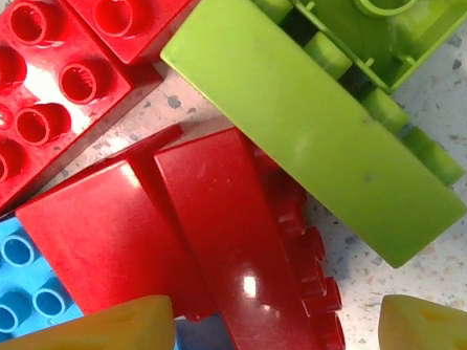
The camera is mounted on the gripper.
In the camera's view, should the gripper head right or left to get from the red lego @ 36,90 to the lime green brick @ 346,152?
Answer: Right.
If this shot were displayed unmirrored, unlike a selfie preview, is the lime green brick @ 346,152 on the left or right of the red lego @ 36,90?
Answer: Right.
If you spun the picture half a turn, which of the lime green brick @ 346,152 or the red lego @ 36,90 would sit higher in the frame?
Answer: The lime green brick.
